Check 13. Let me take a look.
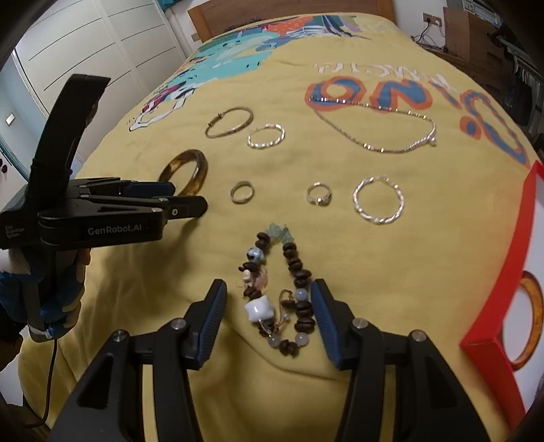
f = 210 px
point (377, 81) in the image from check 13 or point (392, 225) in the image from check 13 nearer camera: point (392, 225) in the image from check 13
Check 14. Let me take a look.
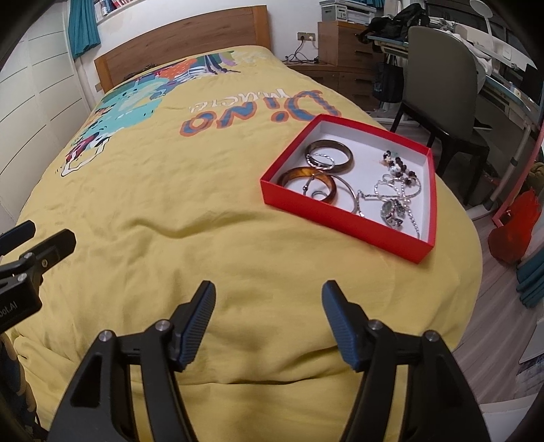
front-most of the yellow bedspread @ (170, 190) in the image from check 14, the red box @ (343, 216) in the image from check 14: red box
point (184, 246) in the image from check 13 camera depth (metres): 0.156
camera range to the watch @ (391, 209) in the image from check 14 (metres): 0.212
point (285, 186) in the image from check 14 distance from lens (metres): 0.265
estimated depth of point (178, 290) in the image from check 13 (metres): 0.137
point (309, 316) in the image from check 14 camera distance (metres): 0.163
